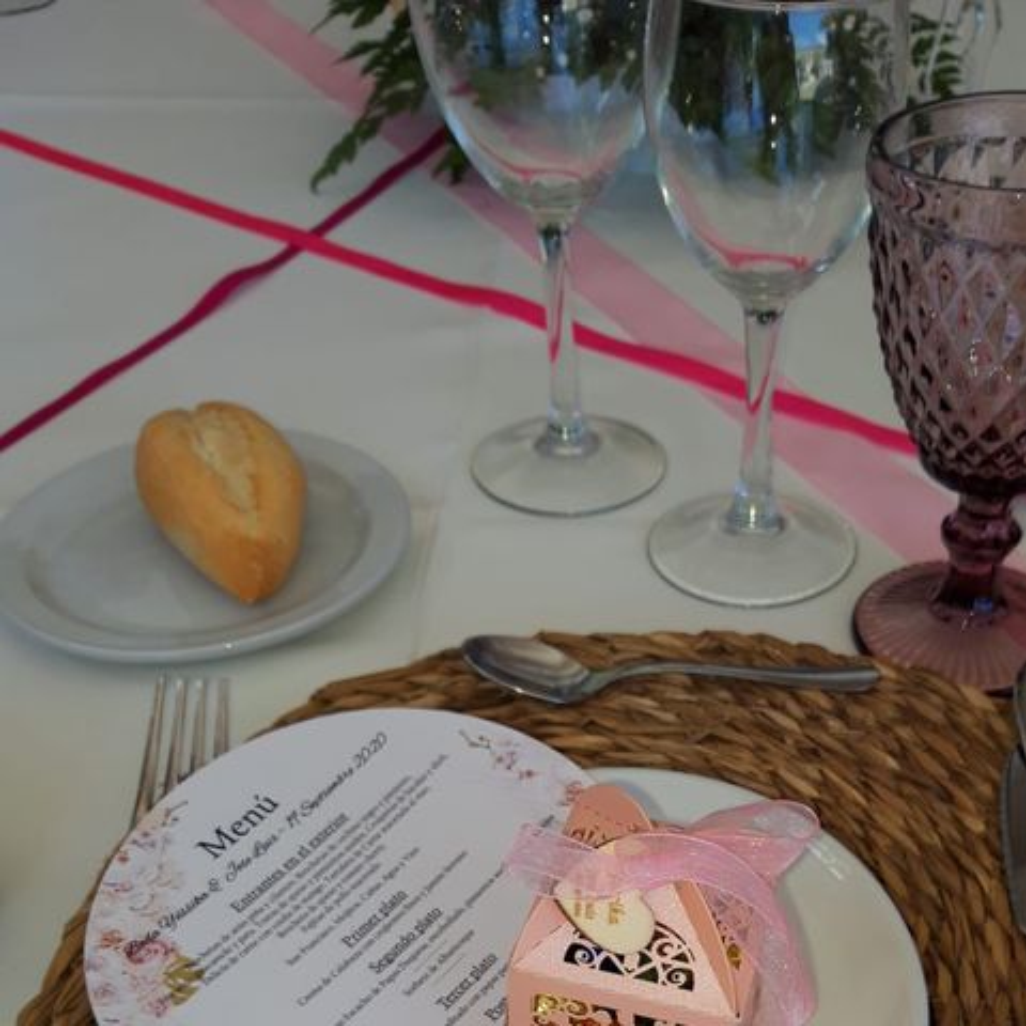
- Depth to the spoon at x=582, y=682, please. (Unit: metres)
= 0.756
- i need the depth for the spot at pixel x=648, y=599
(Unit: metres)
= 0.860
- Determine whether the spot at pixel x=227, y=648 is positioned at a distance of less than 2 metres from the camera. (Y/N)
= Y.
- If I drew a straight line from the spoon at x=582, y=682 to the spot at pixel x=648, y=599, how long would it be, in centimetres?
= 10.8
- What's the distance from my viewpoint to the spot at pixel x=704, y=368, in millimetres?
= 1018
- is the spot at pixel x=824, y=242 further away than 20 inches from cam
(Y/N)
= Y.
